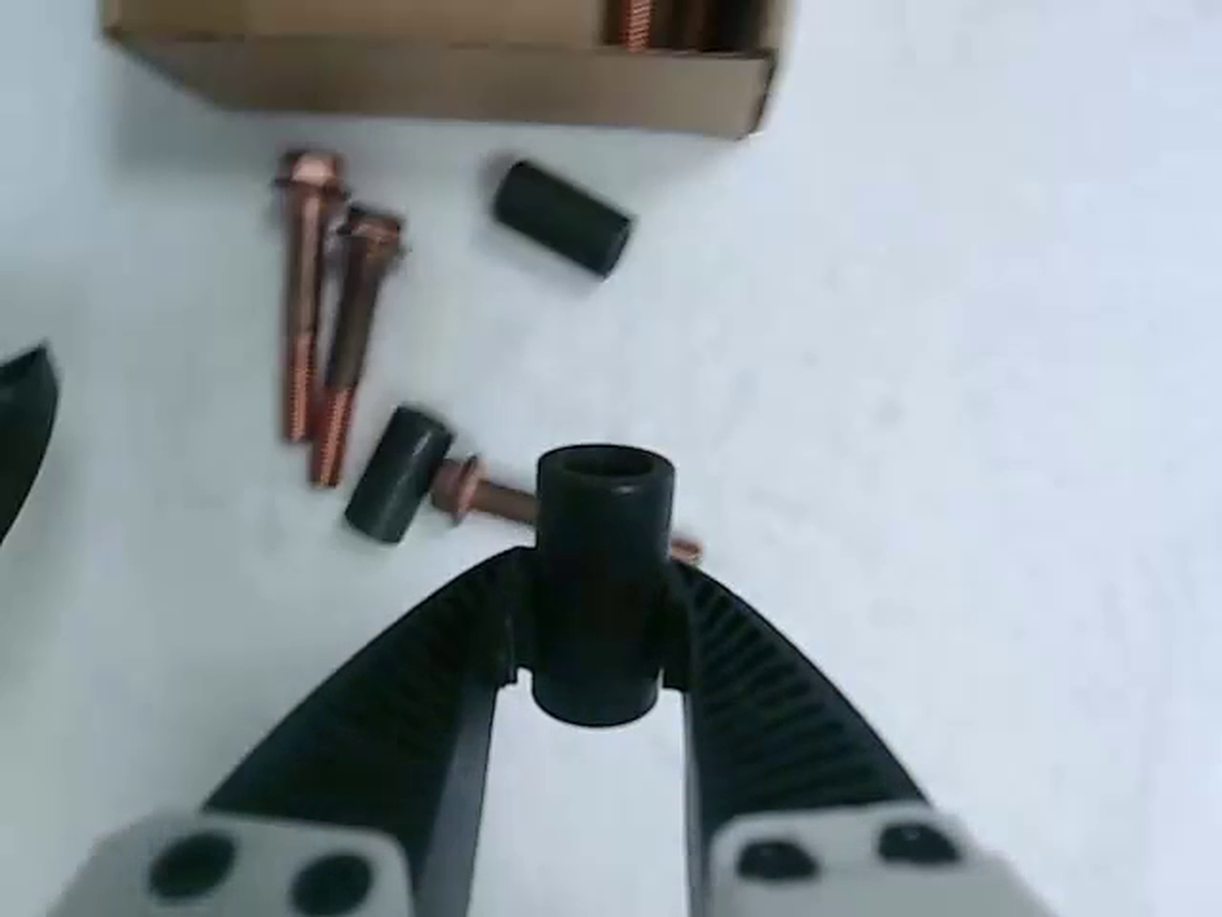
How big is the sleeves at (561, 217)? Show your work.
True size ~ 3.6 cm
Opposite edges: (498, 184), (623, 250)
Apparent size = sqrt((623 - 498)**2 + (250 - 184)**2) = 141 px
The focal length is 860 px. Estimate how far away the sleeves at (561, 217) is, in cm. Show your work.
Depth = focal length * true size / apparent size = 860 * 3.6 / 141 = 22.0 cm
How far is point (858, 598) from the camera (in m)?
0.23
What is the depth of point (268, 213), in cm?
23.9
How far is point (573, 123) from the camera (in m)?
0.23
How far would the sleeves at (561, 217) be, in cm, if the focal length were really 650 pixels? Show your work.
Depth = focal length * true size / apparent size = 650 * 3.6 / 141 = 16.6 cm
